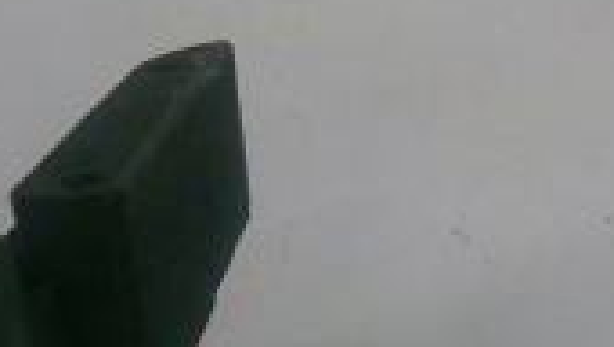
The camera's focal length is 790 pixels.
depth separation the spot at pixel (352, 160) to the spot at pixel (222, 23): 3.1 cm.
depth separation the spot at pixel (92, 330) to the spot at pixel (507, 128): 12.9 cm.
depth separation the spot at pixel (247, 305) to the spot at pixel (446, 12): 6.5 cm.
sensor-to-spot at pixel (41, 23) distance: 22.9 cm.
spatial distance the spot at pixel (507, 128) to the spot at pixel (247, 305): 8.6 cm.
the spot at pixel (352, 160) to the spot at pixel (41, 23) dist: 9.5 cm.
